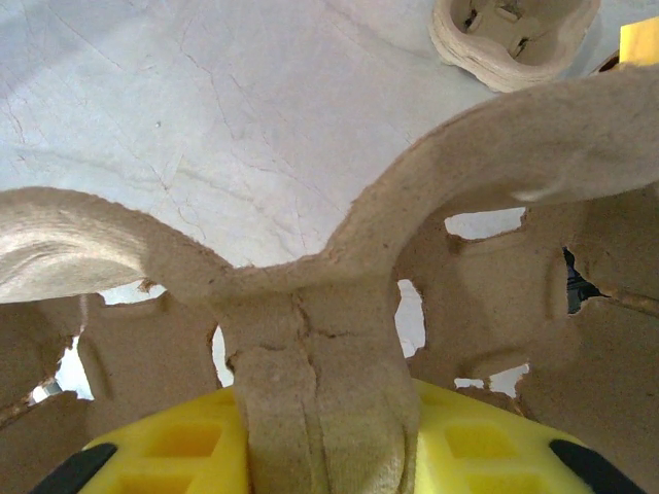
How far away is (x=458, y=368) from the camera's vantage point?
0.365ft

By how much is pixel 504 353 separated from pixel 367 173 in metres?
0.23

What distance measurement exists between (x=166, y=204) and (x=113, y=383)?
0.23m

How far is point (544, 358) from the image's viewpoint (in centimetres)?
11.6

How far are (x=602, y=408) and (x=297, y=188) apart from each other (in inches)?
10.00

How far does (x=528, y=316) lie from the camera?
11.2cm

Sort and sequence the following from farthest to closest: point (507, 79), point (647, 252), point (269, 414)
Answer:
point (507, 79), point (647, 252), point (269, 414)

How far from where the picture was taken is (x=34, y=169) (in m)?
0.32

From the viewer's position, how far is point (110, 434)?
67 millimetres

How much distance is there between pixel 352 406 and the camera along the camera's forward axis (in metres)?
0.06

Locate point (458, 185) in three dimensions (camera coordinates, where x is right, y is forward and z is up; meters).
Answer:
(0.022, 0.068, 0.011)

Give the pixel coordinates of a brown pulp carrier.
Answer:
[309, 341]

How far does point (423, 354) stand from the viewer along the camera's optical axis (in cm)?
10.9

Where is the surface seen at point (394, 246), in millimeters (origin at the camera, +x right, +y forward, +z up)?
(11, 66, 0)

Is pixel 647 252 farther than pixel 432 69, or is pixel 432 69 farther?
pixel 432 69

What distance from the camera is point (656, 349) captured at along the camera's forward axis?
0.10 m

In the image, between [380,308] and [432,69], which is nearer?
[380,308]

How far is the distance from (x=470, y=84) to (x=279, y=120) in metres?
0.16
